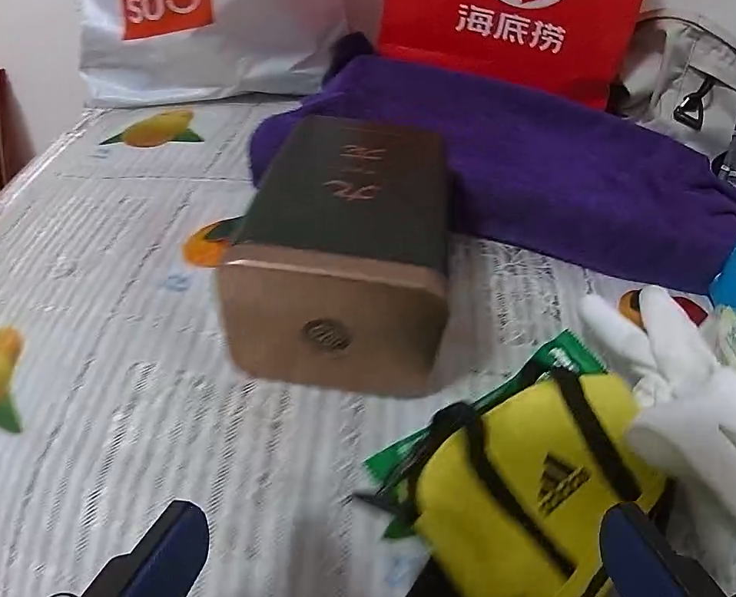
> Please report the distance between the lens and the small yellow bag at pixel 529,512. Report lengths in centimetres. Answer in a sentence.
The camera sees the small yellow bag at pixel 529,512 at a depth of 12.7 cm.
> Okay, the grey backpack at pixel 683,84 versus the white glove at pixel 704,405: which one's closer to the camera? Answer in a sentence.
Of the grey backpack at pixel 683,84 and the white glove at pixel 704,405, the camera is closer to the white glove.
> Guess how far the surface at 697,452 is from the lens. Report lengths in centimetres. Answer in a sentence.
Relative to the camera, the surface at 697,452 sits at a depth of 12.2 cm.
> How far away does the folded purple towel at pixel 529,166 sit from the point where this was shot? Report lengths in centimetres. Answer in a sentence.
Measured from the camera, the folded purple towel at pixel 529,166 is 34.0 cm away.
> Estimate how far from the lens the surface at 584,268 is. Report lengths in centimetres. Answer in a sentence.
In camera coordinates, the surface at 584,268 has a depth of 26.6 cm.
> How far from the camera would you say the surface at 467,578 is? Report lengths in centimetres. Answer in a sentence.
By my estimate, the surface at 467,578 is 11.2 cm from the camera.
> How far is the surface at 85,202 from me, looking through this camera? Report lengths in centimetres. Answer in a sentence.
The distance from the camera to the surface at 85,202 is 27.0 cm.
